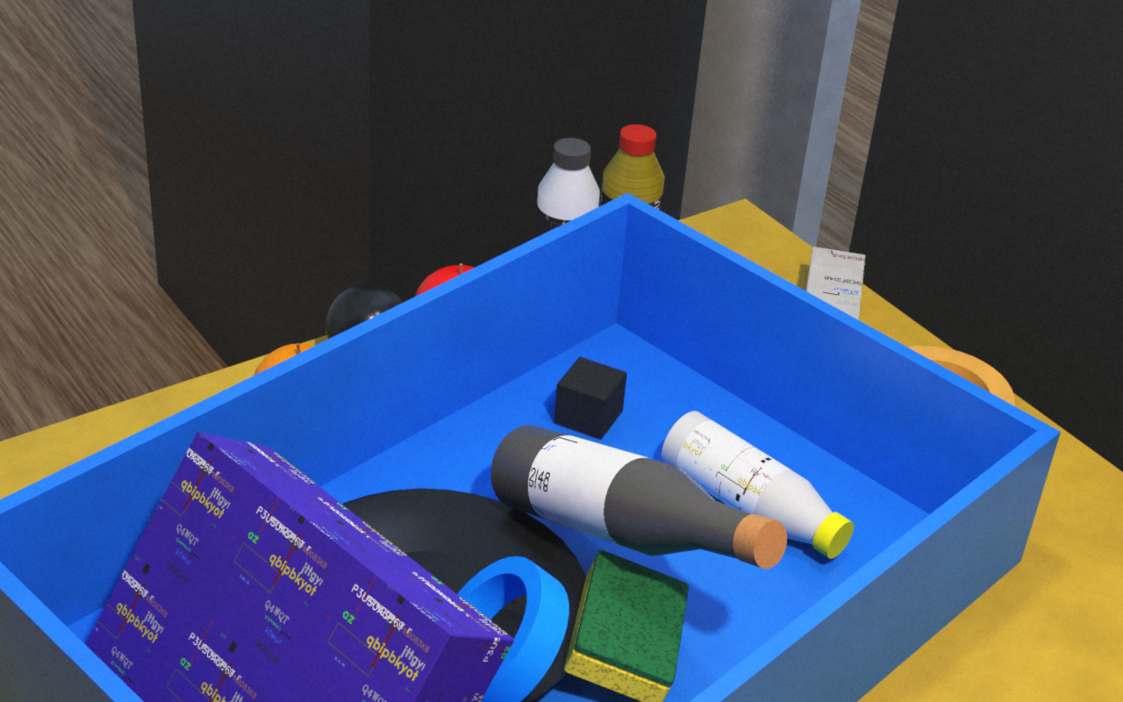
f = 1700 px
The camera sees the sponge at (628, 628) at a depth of 1.08 m.
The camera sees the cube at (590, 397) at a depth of 1.28 m.
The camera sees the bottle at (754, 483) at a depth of 1.20 m.
